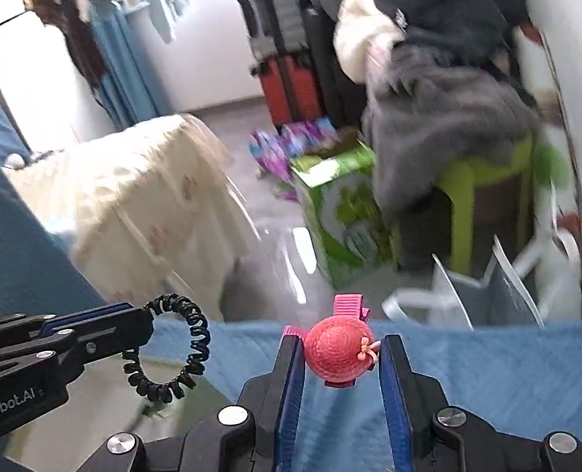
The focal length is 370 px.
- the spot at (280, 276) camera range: 113 cm
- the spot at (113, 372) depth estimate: 42 cm
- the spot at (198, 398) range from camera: 31 cm
